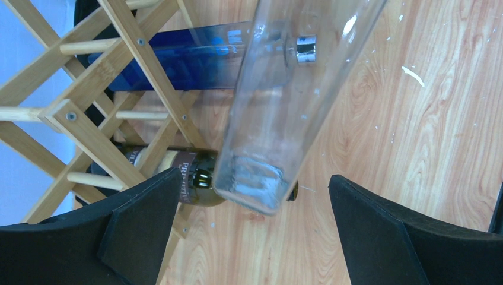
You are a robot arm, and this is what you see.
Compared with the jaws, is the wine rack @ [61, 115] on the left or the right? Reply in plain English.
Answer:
The lateral correction needed for the wine rack is to the left.
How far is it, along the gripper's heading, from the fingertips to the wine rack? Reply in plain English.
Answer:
The axial distance from the jaws to the wine rack is 55 millimetres.
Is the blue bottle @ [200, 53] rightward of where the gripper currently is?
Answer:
no
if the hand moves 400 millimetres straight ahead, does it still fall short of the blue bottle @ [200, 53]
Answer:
no
